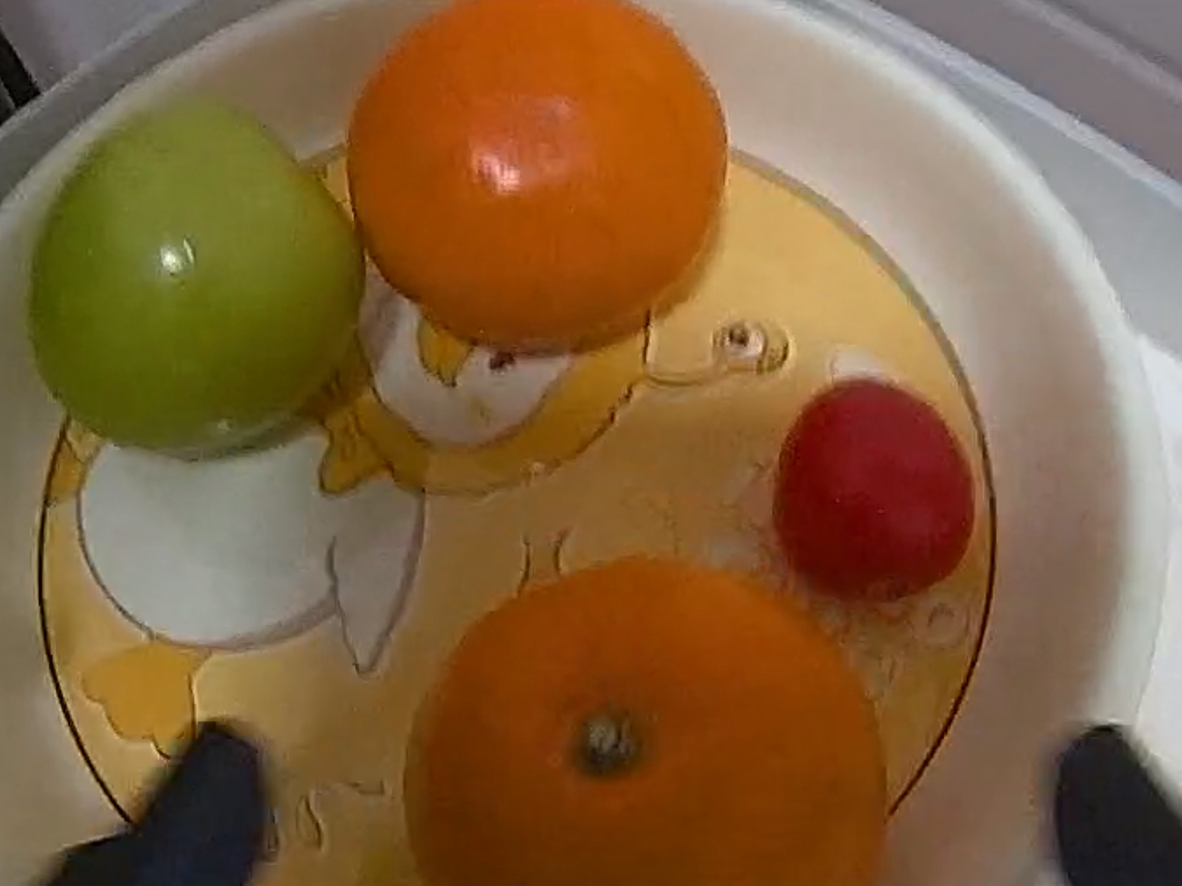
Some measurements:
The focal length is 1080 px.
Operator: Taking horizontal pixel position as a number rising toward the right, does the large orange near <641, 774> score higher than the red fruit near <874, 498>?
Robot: no
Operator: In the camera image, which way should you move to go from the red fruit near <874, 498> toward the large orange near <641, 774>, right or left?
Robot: left
